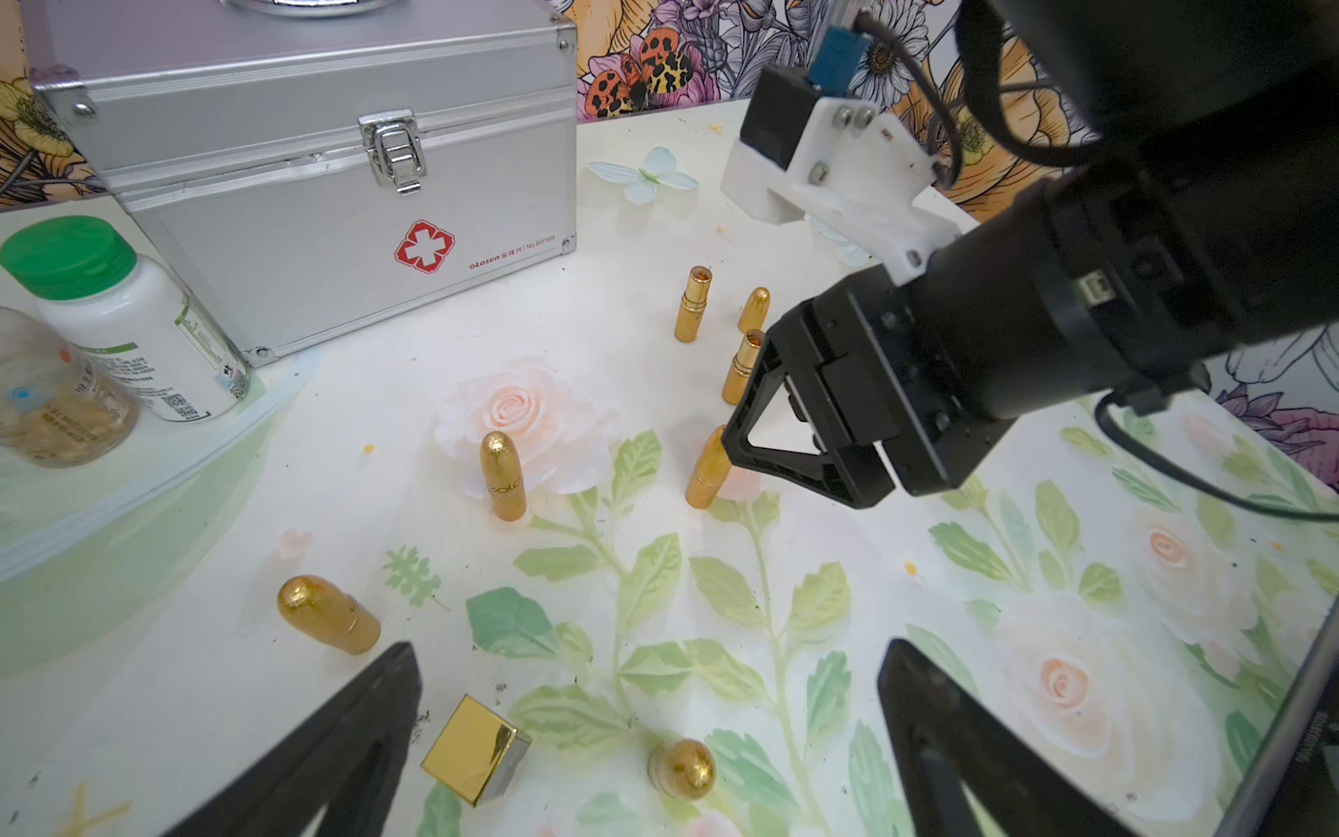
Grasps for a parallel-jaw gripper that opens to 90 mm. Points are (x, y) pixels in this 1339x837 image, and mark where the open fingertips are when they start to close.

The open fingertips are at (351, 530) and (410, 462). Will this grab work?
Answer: No

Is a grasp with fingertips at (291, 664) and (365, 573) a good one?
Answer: Yes

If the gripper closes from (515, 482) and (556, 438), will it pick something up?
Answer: No

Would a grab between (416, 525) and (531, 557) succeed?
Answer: No

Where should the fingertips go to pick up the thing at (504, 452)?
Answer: [[464, 488], [539, 466]]

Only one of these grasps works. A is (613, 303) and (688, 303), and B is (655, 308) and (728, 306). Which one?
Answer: B

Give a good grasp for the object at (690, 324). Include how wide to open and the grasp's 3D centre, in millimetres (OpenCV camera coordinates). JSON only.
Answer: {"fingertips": [[669, 301], [718, 315]], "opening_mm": 39, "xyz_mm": [29, -70, 365]}

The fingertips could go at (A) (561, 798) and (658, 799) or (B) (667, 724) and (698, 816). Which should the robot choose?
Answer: B

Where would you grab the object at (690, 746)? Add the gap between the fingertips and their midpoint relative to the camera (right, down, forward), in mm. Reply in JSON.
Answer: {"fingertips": [[632, 770], [723, 769]], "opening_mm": 38, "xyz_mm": [9, 140, 192]}

